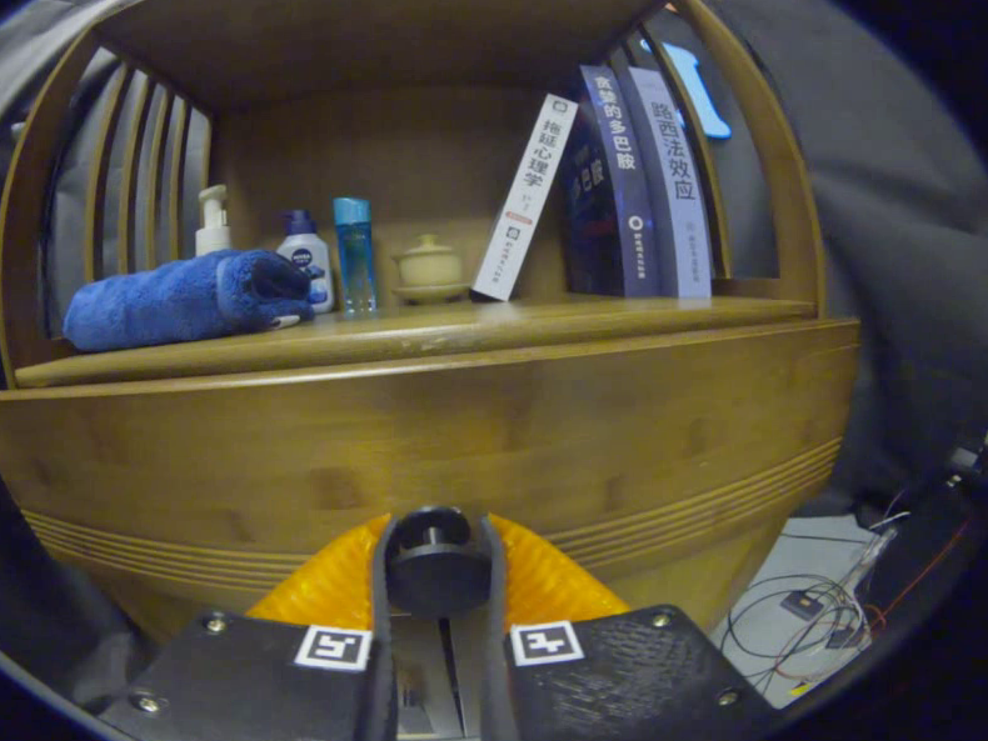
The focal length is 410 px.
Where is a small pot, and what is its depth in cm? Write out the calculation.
Position in the image: (428, 264)
Opposite edges: (397, 262), (459, 257)
Apparent size = √((459 − 397)² + (262 − 257)²) = 62 px
Physical size ≈ 6.5 cm
Distance = focal length × physical size ÷ apparent size = 410 × 6.5 ÷ 62 = 43.0 cm
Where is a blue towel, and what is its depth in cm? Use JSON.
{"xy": [216, 295], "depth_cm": 21.5}
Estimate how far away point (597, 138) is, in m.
0.30
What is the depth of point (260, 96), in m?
0.41
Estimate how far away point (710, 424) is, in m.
0.17
